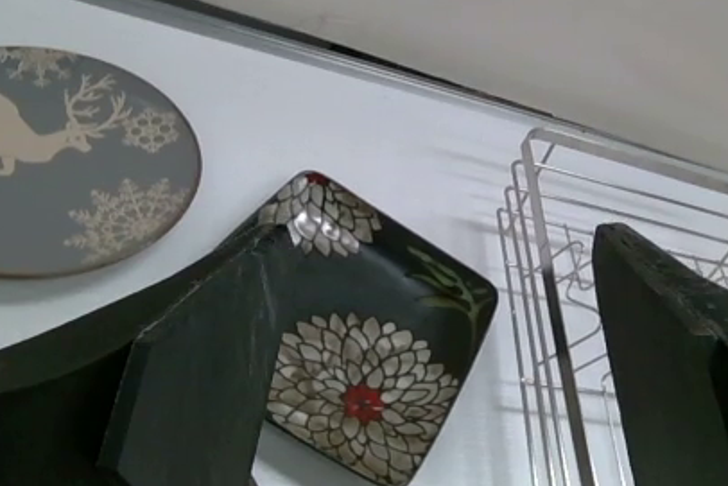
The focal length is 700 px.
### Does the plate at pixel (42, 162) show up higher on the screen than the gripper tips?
yep

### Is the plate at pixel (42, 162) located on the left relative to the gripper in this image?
yep

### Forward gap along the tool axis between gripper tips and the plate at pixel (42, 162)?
22.5 cm

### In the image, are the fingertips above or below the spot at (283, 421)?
above

